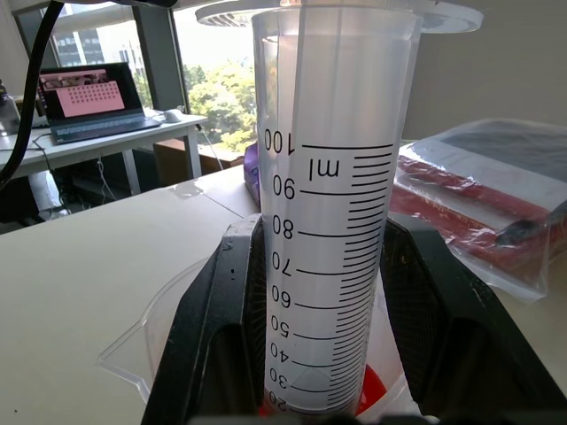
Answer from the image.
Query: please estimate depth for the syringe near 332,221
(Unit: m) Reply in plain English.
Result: From the lens, the syringe near 332,221 is about 0.077 metres away.
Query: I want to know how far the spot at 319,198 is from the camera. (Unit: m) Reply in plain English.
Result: In camera coordinates, the spot at 319,198 has a depth of 0.075 metres.
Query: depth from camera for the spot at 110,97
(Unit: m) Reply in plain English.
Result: Looking through the camera, the spot at 110,97 is about 1.228 metres away.
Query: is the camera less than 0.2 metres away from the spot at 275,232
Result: Yes
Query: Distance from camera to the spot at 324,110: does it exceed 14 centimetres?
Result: No
